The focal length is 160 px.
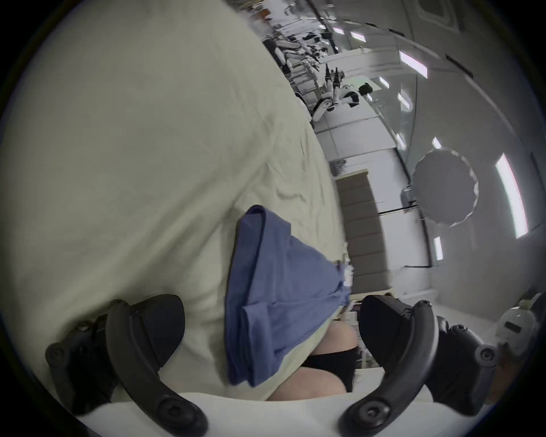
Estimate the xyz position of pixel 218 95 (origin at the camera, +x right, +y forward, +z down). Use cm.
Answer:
(-5.8, 13.4, -13.3)

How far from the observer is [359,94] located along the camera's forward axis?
185.1 centimetres

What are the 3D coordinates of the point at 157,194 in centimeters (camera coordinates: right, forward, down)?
(-6.4, 7.3, -1.4)

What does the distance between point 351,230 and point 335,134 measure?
2787mm

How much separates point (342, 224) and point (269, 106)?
1.21 m

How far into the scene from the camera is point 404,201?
5.95 m

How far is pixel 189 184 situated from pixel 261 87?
302mm

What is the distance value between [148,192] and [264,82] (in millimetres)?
388

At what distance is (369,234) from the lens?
48.39 inches

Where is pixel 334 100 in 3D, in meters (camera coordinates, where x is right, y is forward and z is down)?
(0.957, 1.948, -1.843)

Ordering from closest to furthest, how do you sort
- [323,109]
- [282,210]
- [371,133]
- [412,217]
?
[282,210], [323,109], [371,133], [412,217]

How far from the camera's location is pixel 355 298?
111.3 centimetres

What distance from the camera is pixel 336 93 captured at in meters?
1.82

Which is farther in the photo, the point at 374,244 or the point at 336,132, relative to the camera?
the point at 336,132

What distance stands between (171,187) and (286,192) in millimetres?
190

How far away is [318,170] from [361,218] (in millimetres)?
944

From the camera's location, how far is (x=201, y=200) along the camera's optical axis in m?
0.10

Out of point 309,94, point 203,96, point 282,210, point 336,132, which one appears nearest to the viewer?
point 203,96

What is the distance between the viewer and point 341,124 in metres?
3.12

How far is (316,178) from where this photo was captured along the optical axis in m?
0.55

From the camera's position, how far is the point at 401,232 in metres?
6.11

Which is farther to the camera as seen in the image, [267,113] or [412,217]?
[412,217]

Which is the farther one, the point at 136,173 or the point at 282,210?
the point at 282,210
